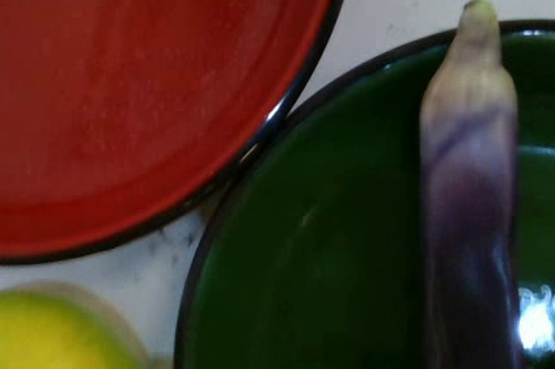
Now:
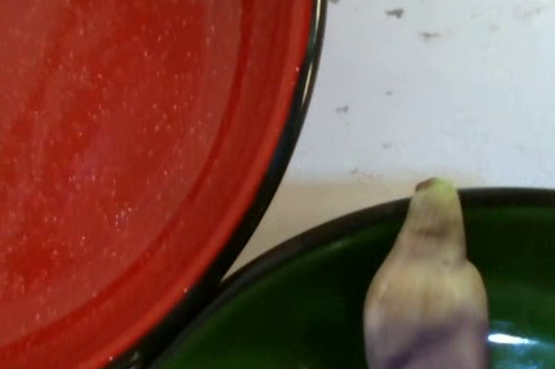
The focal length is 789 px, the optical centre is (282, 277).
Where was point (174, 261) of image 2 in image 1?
[252, 101]
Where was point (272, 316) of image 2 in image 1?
[331, 141]
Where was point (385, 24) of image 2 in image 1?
out of view
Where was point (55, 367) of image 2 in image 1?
[166, 189]
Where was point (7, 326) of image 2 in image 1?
[122, 170]
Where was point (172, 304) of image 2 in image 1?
[254, 129]
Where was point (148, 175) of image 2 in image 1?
[225, 42]
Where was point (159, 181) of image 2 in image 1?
[233, 46]
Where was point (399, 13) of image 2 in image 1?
out of view
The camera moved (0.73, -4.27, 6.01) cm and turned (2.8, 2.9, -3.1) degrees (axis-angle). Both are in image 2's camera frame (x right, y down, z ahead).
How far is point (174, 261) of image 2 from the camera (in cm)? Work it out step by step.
In image 1: (252, 101)
Lens distortion: small
With the camera's turn undone = (252, 101) rotated by (-2.8, -2.9, 3.1) degrees = (221, 138)
Shift in y = 138 - 261 = -123 px
Pixels from centre = 138 - 277 = -139 px
Depth = (focal length × move down - pixels from centre × move ahead) / shift = (789 × (-4.27) - (-139) × 6.01) / (-123) = (-3369.03 - (-835.39)) / (-123) = -2533.64 / (-123) = 20.6 cm
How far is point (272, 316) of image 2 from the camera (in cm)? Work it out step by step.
In image 1: (331, 141)
Lens distortion: small
With the camera's turn undone = (331, 141) rotated by (-2.8, -2.9, 3.1) degrees = (297, 182)
Shift in y = 182 - 316 = -134 px
Pixels from centre = 182 - 277 = -95 px
Depth = (focal length × move down - pixels from centre × move ahead) / shift = (789 × (-4.27) - (-95) × 6.01) / (-134) = (-3369.03 - (-570.95)) / (-134) = -2798.08 / (-134) = 20.9 cm
